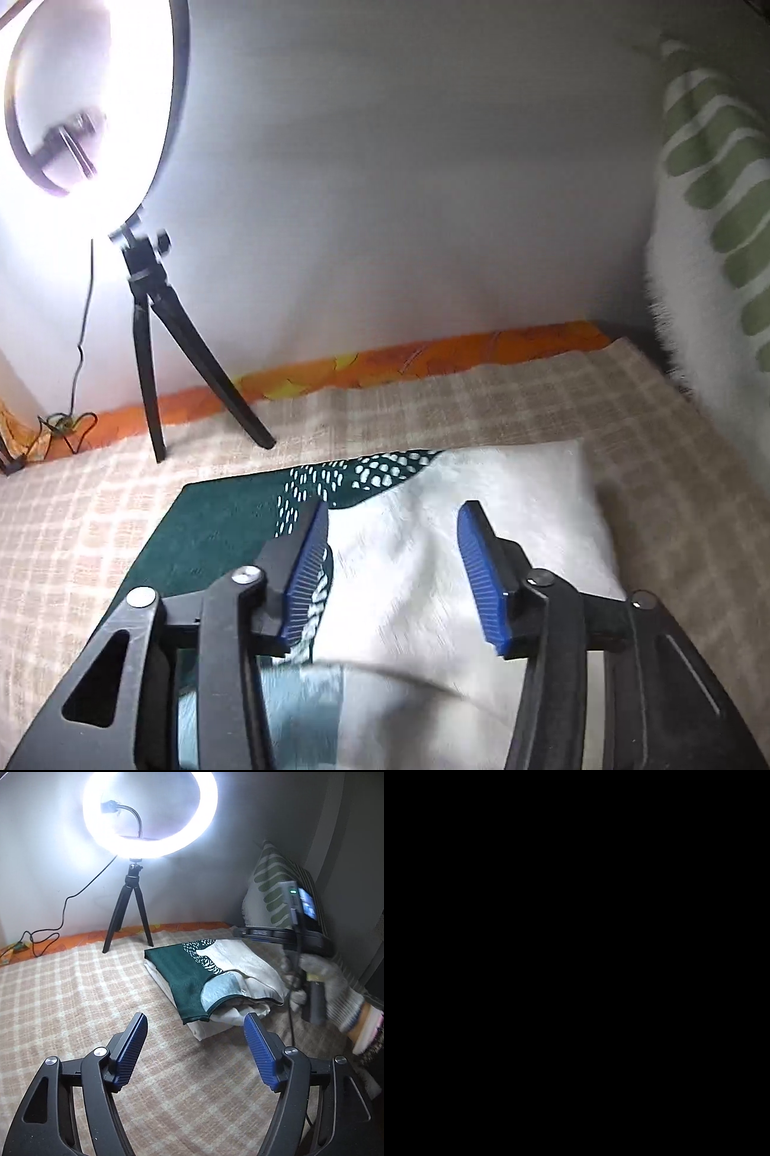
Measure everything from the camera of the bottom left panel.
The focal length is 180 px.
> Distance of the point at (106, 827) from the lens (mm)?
249 mm
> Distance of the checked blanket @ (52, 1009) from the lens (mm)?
229 mm
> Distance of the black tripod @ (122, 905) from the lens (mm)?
373 mm
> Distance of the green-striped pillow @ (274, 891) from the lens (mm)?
629 mm
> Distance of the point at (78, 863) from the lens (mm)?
309 mm
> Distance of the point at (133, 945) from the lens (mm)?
430 mm
